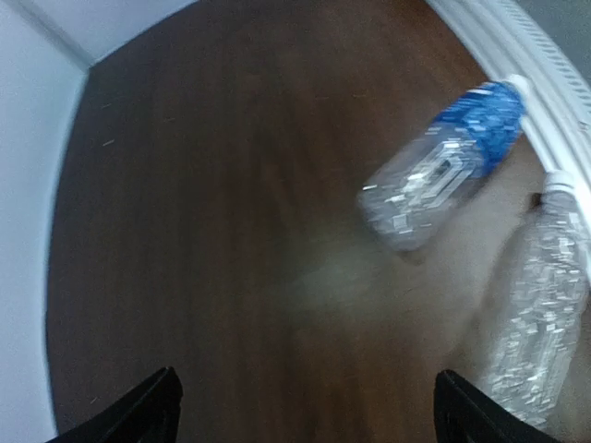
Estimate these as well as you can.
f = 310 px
Ranking the spot at pixel (272, 97) and the spot at pixel (517, 384) by distance from the camera, which comes out farther? Answer: It's the spot at pixel (272, 97).
From where this photo was taken, how far away is the spot at pixel (126, 201)? Answer: Looks like 378 mm.
What's the camera depth reading for the spot at pixel (212, 198)? Answer: The camera is 334 mm from the spot at pixel (212, 198).
From the camera, how far is the spot at pixel (89, 107)? Answer: I'd say 521 mm.
Camera distance of the spot at pixel (449, 29)? Answer: I'd say 323 mm.
